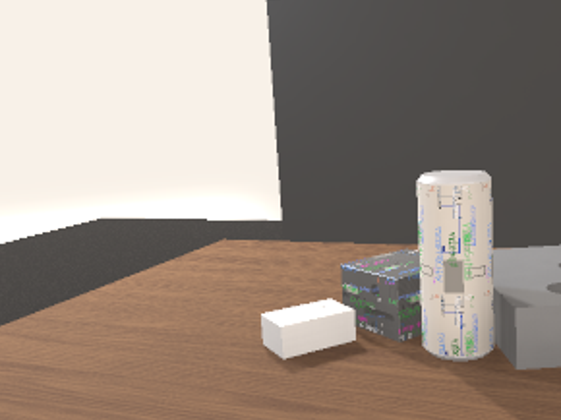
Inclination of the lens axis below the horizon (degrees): 9 deg
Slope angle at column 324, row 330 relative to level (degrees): 90 deg
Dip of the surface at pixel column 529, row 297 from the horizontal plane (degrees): 0 deg
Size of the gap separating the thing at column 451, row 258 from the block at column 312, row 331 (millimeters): 56 mm
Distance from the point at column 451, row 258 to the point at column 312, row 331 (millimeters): 125 mm
